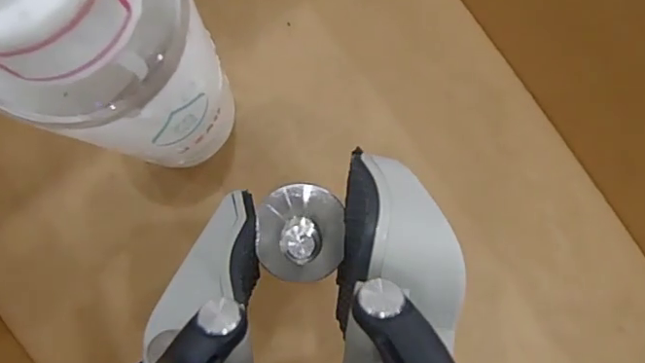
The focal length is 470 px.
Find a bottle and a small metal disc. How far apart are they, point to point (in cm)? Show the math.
Bottle: at (62, 10), depth ≈ 5.8 cm
Small metal disc: at (300, 235), depth ≈ 12.2 cm
Offset in the image plane ≈ 4.4 cm
Depth offset = 12.2 − 5.8 = 6.4 cm
Total distance = √(offset in the image plane² + depth offset²) = √(4.4² + 6.4²) = 7.8 cm
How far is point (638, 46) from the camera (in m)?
0.124
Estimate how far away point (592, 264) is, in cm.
17.4
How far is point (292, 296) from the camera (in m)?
0.168
